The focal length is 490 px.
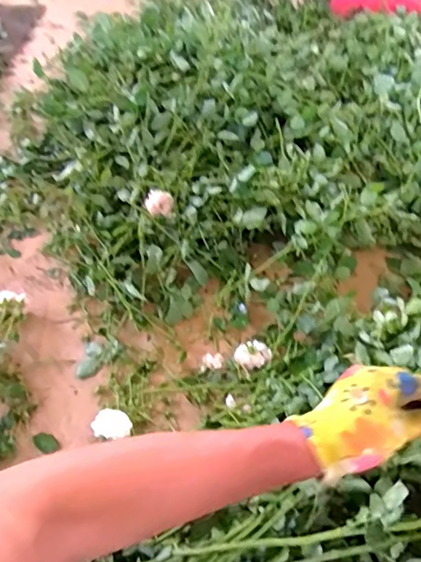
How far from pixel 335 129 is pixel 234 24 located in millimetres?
390

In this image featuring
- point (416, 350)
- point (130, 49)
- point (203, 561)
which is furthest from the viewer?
point (130, 49)

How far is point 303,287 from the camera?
80.1cm

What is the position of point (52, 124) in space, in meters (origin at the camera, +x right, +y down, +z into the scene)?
(-0.322, -0.322, 0.990)

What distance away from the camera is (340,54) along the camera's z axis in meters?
1.008

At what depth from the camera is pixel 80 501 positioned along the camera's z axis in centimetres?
33.9

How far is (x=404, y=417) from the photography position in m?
0.409

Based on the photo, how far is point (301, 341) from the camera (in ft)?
2.625

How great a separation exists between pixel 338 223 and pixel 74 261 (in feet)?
1.556

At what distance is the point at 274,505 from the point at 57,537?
31.5cm

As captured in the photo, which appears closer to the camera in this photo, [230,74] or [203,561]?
[203,561]

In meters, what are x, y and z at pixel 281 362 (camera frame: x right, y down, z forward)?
(0.110, 0.124, 0.751)

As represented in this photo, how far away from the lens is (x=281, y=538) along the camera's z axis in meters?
0.545

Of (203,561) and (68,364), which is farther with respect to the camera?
(68,364)

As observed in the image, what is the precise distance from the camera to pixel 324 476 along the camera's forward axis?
0.382 m

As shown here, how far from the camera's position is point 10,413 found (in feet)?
2.473

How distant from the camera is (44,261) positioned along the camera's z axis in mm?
903

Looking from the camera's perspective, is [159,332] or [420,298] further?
[159,332]

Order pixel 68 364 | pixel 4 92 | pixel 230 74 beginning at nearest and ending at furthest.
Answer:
pixel 68 364 → pixel 230 74 → pixel 4 92

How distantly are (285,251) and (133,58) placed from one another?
1.669 ft

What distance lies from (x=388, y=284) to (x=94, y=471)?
657 mm

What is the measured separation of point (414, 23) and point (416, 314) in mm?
693

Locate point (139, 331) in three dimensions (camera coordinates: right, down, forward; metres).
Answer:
(-0.120, 0.085, 0.826)
